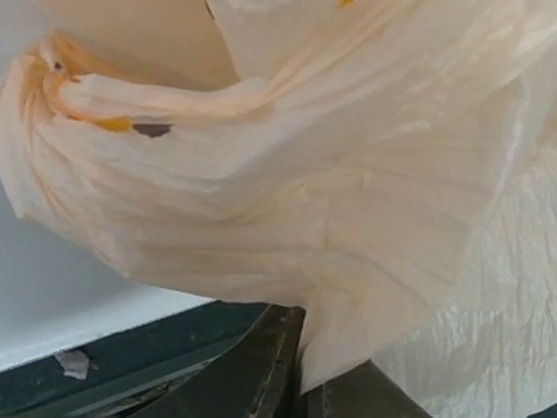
Relative to the camera, the point at (219, 319) sits at a depth of 19.9 centimetres.
Relative to the camera, the point at (228, 336) sits at a depth of 20.4 centimetres.
Relative to the camera, the point at (337, 175) sits at a depth of 11.4 centimetres.
Relative to the camera, the point at (374, 386) sits at a depth of 8.9 centimetres.
Relative to the camera, the point at (17, 231) sits at a depth of 15.9 centimetres.
Relative to the camera, the point at (130, 0) sits at a depth of 14.7 centimetres.
Measured in 3D, the distance from the point at (17, 231) to the point at (337, 175) is 8.4 centimetres.
The Euclidean distance from the point at (374, 386) to the point at (228, 336) measures 11.9 centimetres.
